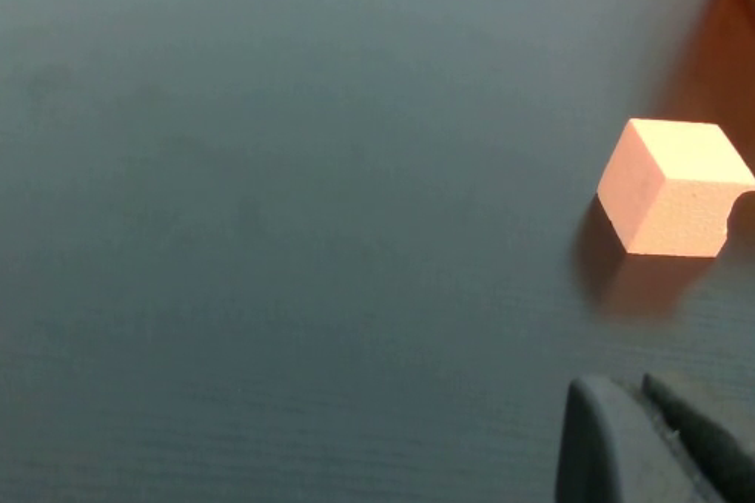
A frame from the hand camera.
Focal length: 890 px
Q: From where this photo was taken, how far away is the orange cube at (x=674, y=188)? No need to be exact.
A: 32 centimeters
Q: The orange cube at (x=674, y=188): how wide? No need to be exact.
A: 5 centimeters
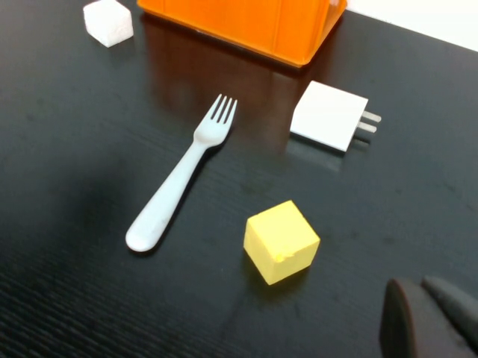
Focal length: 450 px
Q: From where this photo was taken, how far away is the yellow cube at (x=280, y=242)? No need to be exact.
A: 29 centimeters
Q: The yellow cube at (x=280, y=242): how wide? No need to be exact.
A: 5 centimeters
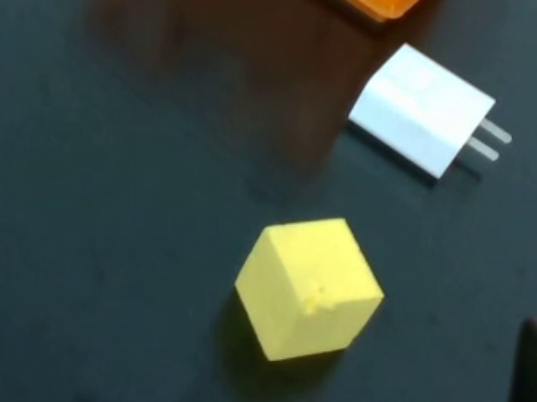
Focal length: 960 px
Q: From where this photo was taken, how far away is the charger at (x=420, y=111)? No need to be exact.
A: 44 centimeters
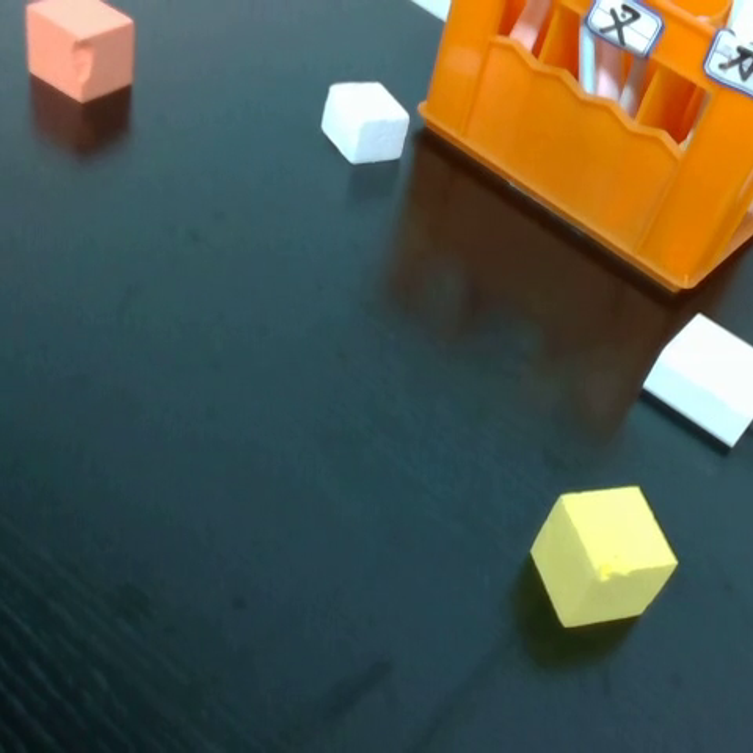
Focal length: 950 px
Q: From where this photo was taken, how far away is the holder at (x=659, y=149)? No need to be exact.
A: 49 centimeters
